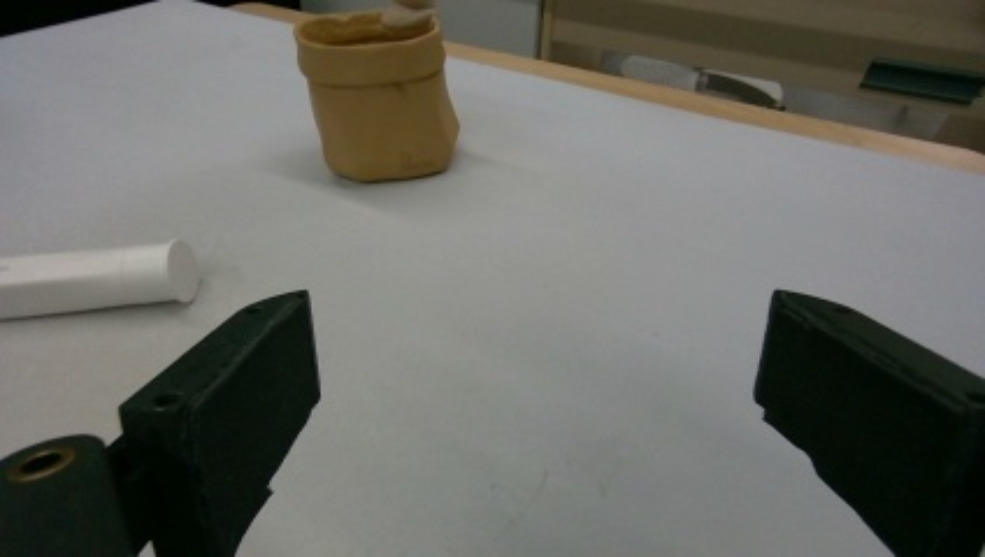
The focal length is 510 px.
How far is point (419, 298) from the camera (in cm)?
21.8
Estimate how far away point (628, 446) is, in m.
0.167
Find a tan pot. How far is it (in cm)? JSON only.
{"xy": [370, 66], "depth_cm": 24.1}
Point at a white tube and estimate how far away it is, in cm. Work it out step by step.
Pixel: (73, 281)
Opposite edges: (95, 252), (101, 308)
Size in pixels = √((101 - 95)² + (308 - 252)²) = 56 px
True size ≈ 2.2 cm
Distance = focal length × true size / size in pixels = 510 × 2.2 / 56 = 20.0 cm
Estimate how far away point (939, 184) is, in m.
0.299
